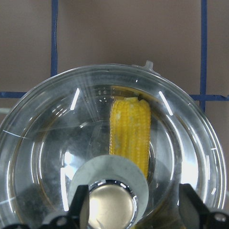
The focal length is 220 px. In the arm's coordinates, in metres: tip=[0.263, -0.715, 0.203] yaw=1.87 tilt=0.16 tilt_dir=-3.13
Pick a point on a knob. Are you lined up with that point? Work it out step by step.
Knob: at (111, 205)
Going straight down, the gripper lands at: (132, 192)
Error right in the picture ≈ -0.016 m
Error up in the picture ≈ -0.007 m
Picture right, in the arm's axes = (cos(yaw), sin(yaw)) = (cos(1.87), sin(1.87)) = (-0.295, 0.956)
Picture up, in the arm's axes = (-sin(yaw), cos(yaw)) = (-0.956, -0.295)
Move = error right × picture right + error up × picture up = -0.016 × (-0.295, 0.956) + (-0.007) × (-0.956, -0.295) = (0.011, -0.013) m
Target = tip + move = (0.263, -0.715) + (0.011, -0.013) = (0.274, -0.728) m
Distance to move = √(0.011² + (-0.013)²) = 0.017 m
Lined up (within 0.02 m)? 0.017 < 0.02, so yes
